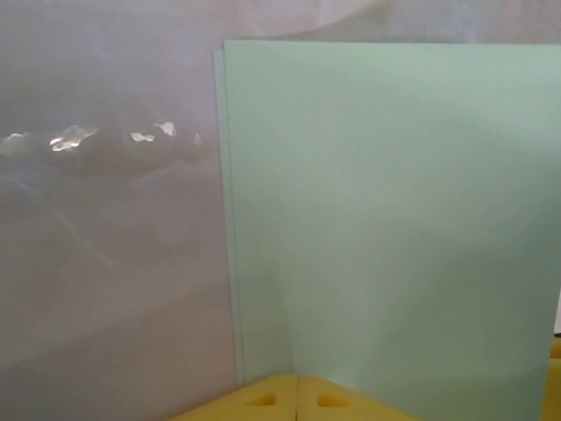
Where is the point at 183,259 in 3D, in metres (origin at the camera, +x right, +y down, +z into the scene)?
(-0.015, 0.008, 0.073)

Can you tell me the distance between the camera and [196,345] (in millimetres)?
78

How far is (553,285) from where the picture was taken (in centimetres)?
10.1

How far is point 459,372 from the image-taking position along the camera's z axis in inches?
3.94

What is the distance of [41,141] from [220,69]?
27mm

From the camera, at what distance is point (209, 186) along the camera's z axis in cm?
7.4

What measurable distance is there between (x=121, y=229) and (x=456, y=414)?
3.27 inches

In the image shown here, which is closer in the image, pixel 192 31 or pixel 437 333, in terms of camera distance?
pixel 192 31

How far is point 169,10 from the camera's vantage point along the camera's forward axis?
2.54 inches

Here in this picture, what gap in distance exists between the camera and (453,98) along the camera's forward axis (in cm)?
8.4

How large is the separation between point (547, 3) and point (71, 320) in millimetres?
155

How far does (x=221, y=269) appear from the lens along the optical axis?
79 mm

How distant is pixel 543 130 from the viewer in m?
0.09

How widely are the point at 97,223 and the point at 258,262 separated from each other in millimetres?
28

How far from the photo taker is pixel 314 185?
8.1 cm

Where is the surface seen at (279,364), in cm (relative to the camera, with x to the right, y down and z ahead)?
(0.0, 2.9, 8.7)

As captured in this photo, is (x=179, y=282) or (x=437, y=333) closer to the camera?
(x=179, y=282)

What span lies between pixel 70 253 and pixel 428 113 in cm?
6.2

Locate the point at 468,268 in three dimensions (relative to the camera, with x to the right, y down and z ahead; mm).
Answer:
(38, 12, 94)

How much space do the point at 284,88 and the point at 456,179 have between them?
0.121 ft
